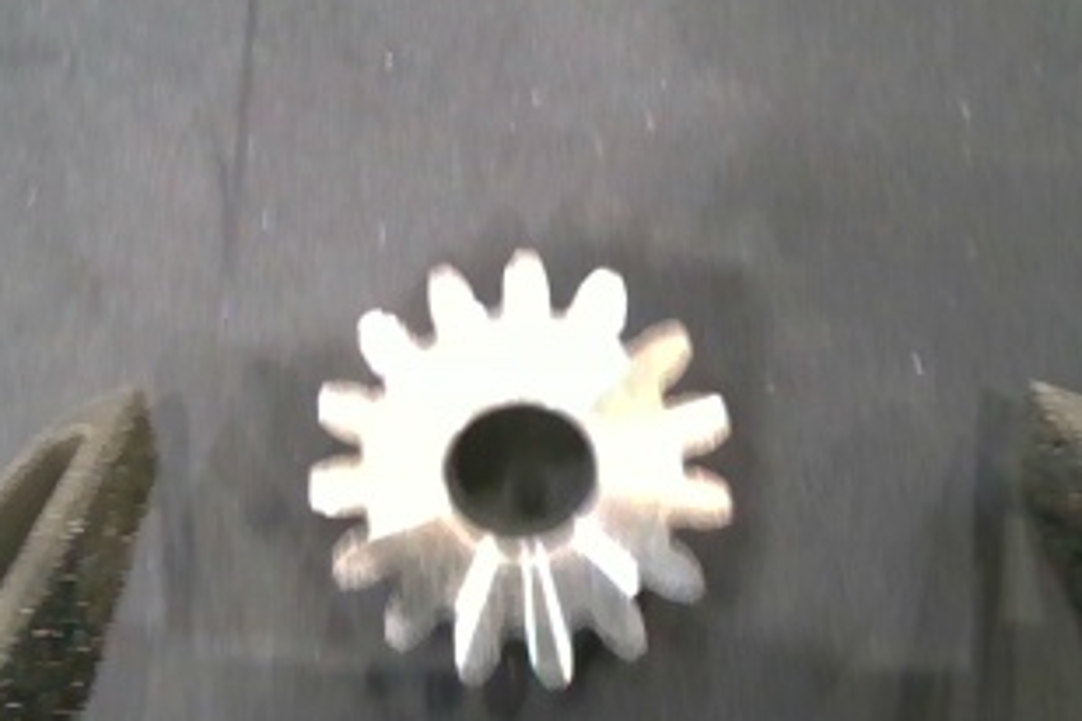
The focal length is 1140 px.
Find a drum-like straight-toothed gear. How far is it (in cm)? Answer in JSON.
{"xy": [519, 488], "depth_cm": 12.1}
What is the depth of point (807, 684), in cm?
14.0
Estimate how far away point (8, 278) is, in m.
0.139
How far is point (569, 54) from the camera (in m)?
0.134
